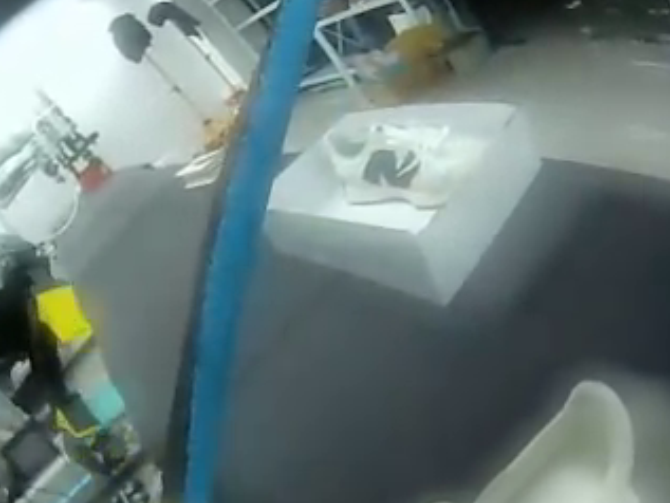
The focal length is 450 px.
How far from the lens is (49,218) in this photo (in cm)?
355.7

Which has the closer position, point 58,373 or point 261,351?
point 58,373

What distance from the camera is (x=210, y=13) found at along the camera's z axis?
4509 mm

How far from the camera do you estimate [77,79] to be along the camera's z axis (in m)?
3.708

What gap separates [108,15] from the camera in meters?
3.864

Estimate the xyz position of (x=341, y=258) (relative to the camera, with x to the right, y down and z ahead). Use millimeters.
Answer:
(9, 10, 621)

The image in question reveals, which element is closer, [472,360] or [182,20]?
[472,360]

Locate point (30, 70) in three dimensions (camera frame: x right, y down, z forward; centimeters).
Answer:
(-270.6, -198.2, 339.9)

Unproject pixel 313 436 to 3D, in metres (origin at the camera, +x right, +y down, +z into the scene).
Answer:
(-0.017, 0.191, 0.441)

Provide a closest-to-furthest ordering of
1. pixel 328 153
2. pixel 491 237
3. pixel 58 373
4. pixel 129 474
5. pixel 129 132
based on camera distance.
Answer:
pixel 58 373
pixel 491 237
pixel 328 153
pixel 129 474
pixel 129 132

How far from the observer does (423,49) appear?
10.109 feet

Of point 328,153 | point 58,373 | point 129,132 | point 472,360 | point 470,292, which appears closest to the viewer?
point 58,373

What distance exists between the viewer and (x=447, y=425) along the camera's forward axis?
0.381m

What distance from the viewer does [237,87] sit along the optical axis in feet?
15.788

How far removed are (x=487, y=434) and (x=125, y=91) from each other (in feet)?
15.221

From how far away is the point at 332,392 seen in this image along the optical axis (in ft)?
1.571

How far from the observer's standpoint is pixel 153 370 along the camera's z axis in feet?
2.301

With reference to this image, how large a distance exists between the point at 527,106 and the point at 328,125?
1.828 metres

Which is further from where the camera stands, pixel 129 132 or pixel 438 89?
pixel 129 132

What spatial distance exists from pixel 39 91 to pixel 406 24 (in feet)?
9.041

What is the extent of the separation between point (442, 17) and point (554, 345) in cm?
352.0

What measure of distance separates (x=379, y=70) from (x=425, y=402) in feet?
9.818

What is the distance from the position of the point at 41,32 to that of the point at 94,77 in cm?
77.3
